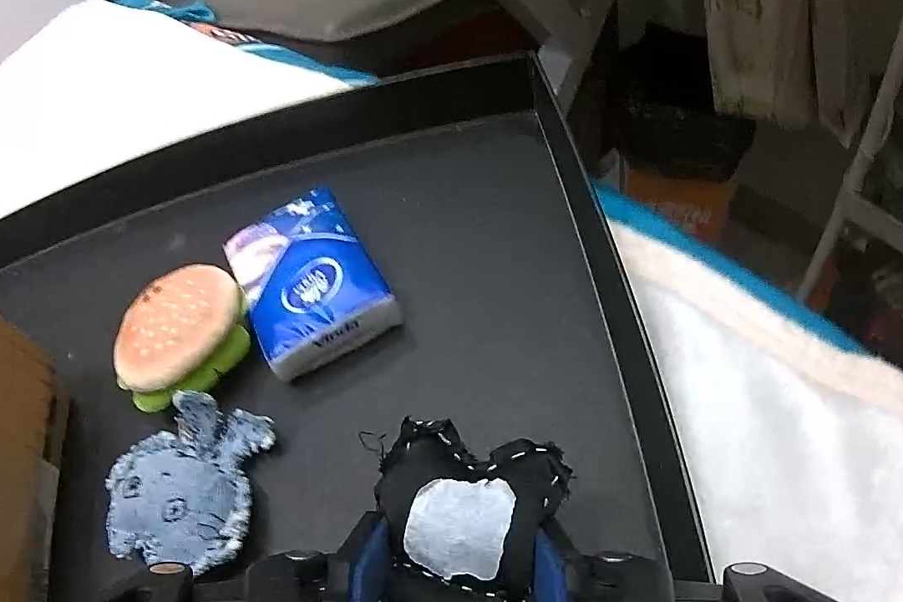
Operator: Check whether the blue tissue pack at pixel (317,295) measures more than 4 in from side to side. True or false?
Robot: False.
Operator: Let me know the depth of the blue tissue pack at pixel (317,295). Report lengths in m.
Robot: Depth: 0.223 m.
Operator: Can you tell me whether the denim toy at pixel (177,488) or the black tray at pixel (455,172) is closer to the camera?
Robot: The denim toy sits closer.
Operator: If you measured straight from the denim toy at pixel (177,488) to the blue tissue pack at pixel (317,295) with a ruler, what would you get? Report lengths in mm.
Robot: Around 86 mm, point to point.
